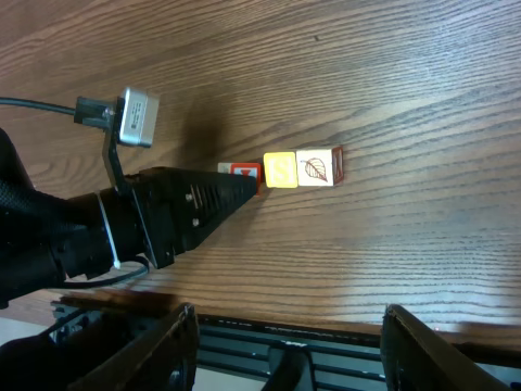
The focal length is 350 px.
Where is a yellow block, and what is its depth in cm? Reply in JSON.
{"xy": [280, 161], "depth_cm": 29.6}
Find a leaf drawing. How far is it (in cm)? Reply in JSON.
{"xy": [316, 168], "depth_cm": 28.4}
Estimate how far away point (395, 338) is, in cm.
8.4
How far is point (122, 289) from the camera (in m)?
0.478
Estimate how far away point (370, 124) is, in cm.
28.7
